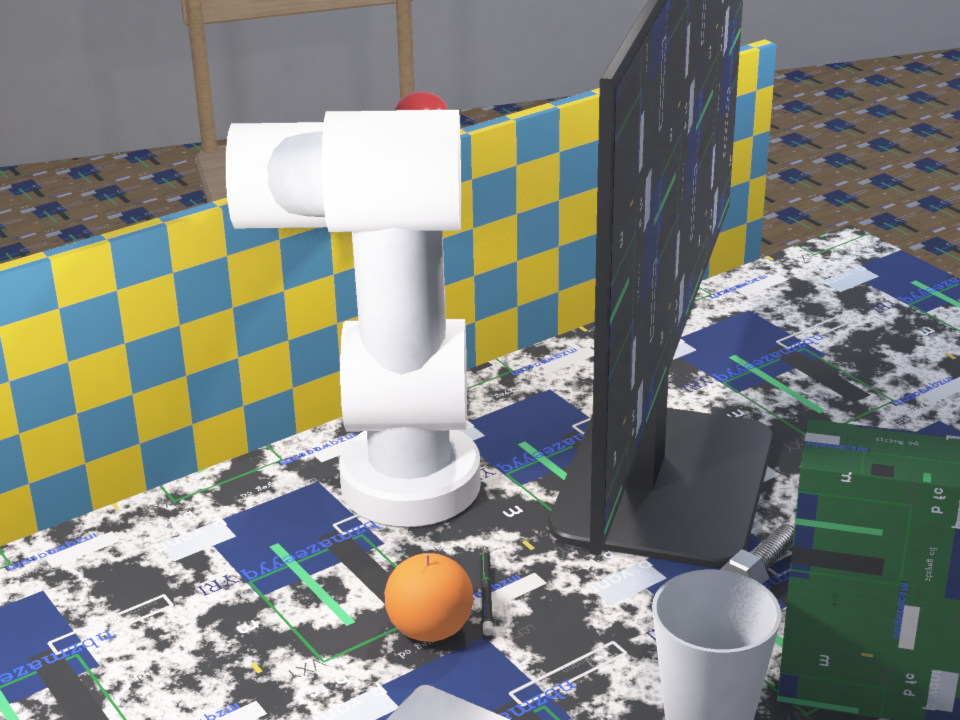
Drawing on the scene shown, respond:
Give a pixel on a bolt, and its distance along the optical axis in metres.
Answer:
(762, 554), 1.364 metres

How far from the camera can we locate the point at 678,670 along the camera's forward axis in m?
1.170

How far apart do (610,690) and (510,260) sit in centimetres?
68.7

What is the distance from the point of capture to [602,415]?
1.121 m

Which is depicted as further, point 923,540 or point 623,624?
point 623,624

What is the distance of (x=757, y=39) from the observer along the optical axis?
4.557m

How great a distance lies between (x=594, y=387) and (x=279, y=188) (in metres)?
0.439

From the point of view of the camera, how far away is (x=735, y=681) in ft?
3.813

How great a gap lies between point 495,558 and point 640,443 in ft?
0.611

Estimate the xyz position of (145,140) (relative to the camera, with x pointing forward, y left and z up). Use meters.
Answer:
(4.229, 0.846, 0.555)

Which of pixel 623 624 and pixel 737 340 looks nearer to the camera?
pixel 623 624

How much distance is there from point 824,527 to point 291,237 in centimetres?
70.0

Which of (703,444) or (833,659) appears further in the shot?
(703,444)

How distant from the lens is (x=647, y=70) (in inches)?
43.46

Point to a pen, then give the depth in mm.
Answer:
[486,594], 1351 mm

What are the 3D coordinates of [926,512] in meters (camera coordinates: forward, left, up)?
(1.131, -0.302, -0.103)

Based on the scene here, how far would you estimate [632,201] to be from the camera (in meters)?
1.115

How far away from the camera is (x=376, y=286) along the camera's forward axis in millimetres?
1335

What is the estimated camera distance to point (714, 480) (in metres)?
1.477
